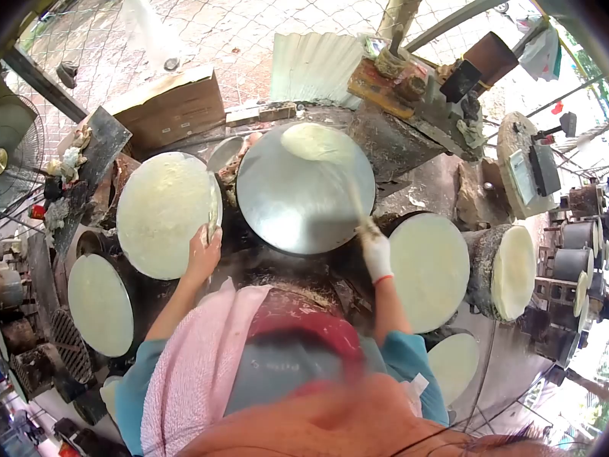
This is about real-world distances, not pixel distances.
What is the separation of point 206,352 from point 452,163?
1883 mm

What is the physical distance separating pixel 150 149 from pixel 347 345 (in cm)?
175.3

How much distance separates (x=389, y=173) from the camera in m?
0.933

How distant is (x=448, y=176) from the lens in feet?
4.964

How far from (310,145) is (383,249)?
13.40 inches

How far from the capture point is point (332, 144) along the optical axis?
2.095 feet

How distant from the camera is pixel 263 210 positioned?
628 millimetres

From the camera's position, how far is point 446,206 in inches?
58.25

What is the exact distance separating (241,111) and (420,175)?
129.1 centimetres

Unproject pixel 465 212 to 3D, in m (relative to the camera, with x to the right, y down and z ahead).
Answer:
(1.108, -0.127, 1.339)

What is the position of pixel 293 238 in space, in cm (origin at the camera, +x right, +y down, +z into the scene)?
(-3.0, 2.7, 63.3)

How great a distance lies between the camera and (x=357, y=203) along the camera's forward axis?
610 millimetres

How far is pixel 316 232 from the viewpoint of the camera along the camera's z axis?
2.079 ft

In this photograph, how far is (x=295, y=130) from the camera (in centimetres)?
63.9

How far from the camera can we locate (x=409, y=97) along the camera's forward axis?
0.542 m

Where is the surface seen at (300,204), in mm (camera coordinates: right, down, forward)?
(-12, -66, 630)

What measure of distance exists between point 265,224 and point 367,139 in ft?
1.624
